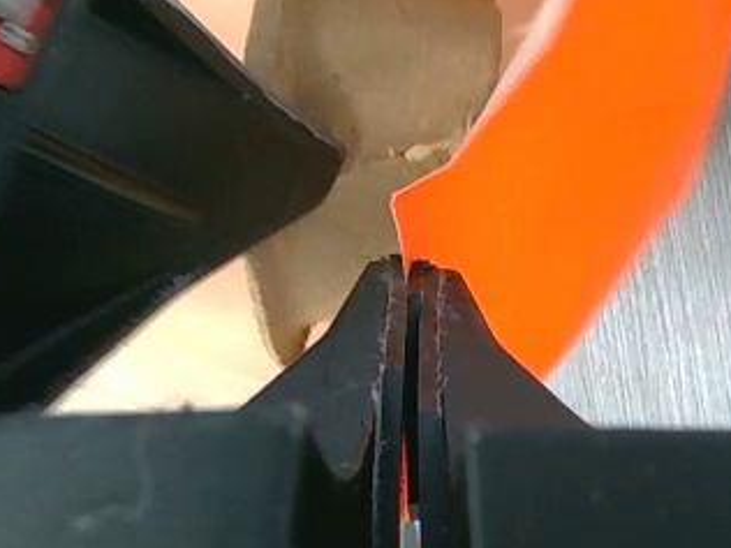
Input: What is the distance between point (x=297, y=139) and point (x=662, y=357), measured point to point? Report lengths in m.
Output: 0.293 m
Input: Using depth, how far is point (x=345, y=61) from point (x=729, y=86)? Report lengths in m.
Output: 0.226 m
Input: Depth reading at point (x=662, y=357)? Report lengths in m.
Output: 0.405 m
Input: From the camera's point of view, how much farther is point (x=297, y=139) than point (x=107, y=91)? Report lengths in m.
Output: 0.039 m
